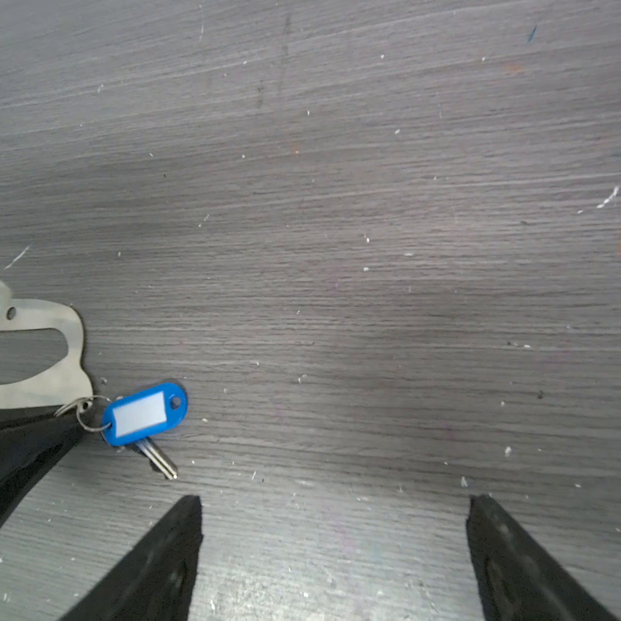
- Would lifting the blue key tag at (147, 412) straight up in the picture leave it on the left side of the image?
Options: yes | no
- yes
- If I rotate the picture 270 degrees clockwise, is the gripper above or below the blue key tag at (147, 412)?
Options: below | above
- above
